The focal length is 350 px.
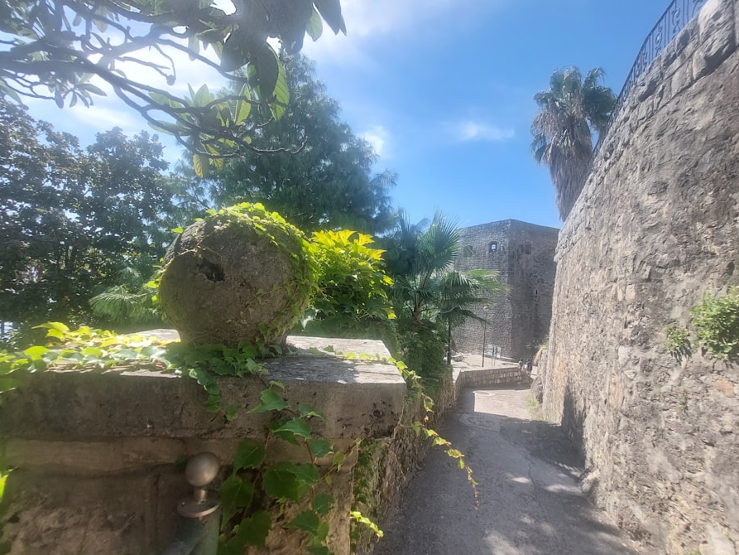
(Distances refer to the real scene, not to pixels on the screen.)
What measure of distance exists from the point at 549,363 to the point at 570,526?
19.3 feet

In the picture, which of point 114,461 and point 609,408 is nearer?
point 114,461

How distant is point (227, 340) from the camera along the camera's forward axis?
1.17 meters

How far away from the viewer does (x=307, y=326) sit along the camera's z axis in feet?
10.1

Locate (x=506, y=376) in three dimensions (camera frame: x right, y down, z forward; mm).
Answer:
(6147, 4410, 15482)

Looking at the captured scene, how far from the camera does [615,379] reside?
15.5 feet

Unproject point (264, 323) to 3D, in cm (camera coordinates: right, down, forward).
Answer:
(-36, 16, 121)

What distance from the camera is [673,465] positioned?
347 cm

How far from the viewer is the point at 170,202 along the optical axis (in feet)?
35.3

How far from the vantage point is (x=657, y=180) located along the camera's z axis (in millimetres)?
4150

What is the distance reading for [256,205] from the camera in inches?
54.5

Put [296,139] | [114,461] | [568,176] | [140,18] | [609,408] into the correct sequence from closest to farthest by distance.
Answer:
[114,461] → [140,18] → [609,408] → [296,139] → [568,176]

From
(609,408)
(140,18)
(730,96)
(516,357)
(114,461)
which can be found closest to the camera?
(114,461)

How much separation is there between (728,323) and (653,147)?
2.51 m

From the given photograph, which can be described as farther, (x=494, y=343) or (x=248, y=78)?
(x=494, y=343)

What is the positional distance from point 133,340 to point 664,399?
4.78 metres

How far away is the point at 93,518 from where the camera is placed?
1003 millimetres

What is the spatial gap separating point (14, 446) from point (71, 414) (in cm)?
21

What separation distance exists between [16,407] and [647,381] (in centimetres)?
518

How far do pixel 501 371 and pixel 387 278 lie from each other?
13.9 metres

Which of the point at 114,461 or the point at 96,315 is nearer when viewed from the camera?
the point at 114,461

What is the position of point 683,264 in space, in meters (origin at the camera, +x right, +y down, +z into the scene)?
(3.29, -0.13, 3.60)

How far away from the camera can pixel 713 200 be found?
3330mm
